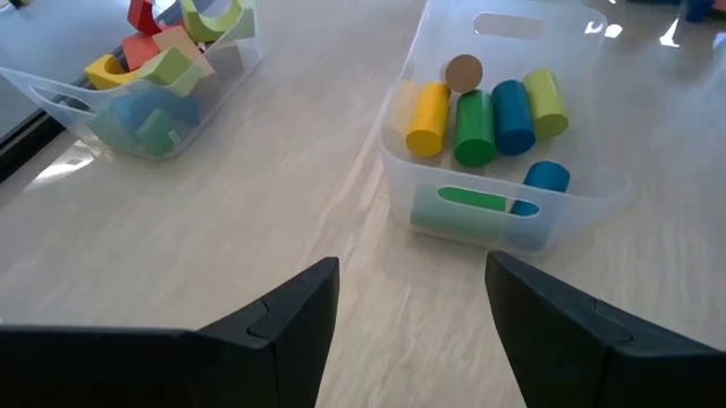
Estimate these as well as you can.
Is the strip of image to the left of the blue cylinder at 513,113 narrower than the strip to its right?
Answer:
no
Does the right side of the frame lie nearer to the blue cylinder at 513,113 than the left side does?
Answer:
yes
Suppose the picture is shown in a mirror. Does the green cylinder at 474,152 then appear on the left?
Answer:
yes
